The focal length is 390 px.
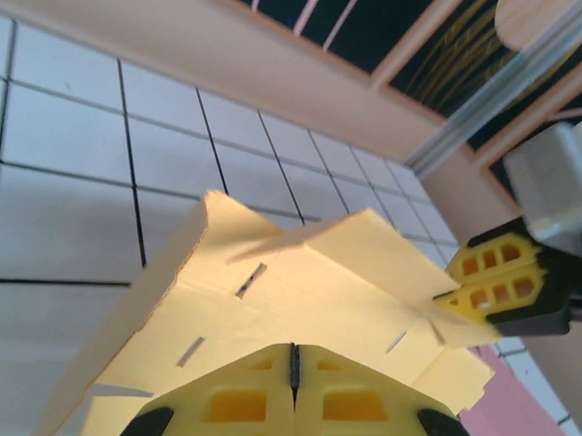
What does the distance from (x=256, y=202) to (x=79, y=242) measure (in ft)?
0.653

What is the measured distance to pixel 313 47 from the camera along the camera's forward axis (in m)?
0.570

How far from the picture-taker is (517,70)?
73.7 cm

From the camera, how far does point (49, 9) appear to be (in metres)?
0.421

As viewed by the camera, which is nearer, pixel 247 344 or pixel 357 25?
pixel 247 344

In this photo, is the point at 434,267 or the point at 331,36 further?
the point at 331,36

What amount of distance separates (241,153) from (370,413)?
437 mm

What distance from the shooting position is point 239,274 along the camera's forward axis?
0.163 meters

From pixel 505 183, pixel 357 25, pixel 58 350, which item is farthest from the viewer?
pixel 505 183

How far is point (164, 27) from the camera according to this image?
47.7 centimetres

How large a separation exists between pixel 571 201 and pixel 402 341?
0.510ft

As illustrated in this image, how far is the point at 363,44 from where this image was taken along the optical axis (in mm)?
595

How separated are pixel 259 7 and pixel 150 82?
169 mm

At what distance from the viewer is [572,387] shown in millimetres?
594

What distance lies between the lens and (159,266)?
151mm

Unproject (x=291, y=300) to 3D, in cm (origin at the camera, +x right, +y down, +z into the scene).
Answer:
(0.0, 4.0, 19.0)

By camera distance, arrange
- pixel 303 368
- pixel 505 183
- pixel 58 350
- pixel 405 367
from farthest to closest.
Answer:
pixel 505 183, pixel 405 367, pixel 58 350, pixel 303 368

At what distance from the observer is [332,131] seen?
719mm

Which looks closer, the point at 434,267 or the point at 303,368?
the point at 303,368

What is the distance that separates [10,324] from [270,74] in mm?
467

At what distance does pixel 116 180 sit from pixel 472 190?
682 millimetres

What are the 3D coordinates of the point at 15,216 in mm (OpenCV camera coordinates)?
(-190, -1, 268)

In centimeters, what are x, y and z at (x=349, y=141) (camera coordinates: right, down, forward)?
(11.2, -14.7, 75.6)
